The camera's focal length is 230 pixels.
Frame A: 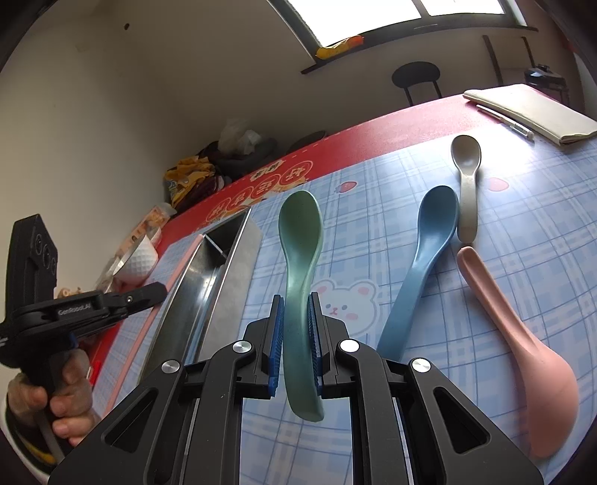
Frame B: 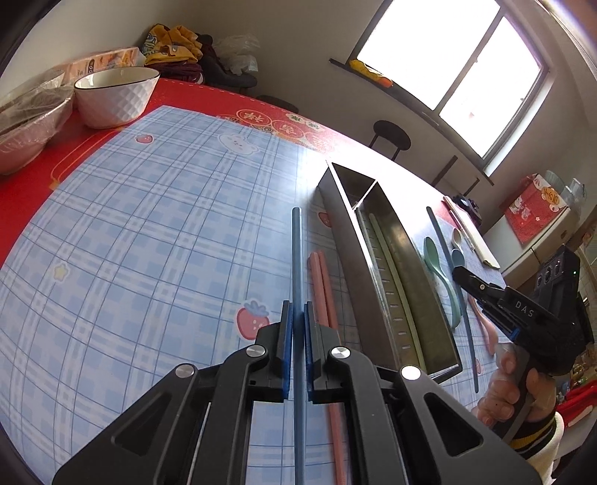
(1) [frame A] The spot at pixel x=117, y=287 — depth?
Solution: 469 mm.
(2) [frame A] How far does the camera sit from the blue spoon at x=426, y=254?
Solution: 136 mm.
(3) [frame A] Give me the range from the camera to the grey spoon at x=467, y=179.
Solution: 149 mm.
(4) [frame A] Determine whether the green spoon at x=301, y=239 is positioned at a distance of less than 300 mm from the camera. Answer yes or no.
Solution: Yes.
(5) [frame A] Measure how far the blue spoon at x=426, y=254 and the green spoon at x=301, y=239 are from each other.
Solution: 86 mm.
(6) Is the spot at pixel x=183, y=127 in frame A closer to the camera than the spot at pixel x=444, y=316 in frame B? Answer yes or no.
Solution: No.
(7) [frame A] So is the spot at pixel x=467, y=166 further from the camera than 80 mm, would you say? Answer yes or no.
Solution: Yes.
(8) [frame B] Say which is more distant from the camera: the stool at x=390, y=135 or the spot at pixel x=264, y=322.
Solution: The stool at x=390, y=135.
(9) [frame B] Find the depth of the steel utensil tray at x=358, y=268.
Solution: 202 mm.
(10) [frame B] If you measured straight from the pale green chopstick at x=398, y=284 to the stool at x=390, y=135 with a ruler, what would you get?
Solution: 1182 mm.
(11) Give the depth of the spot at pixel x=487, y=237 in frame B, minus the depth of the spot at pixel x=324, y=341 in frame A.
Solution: 1413 mm.
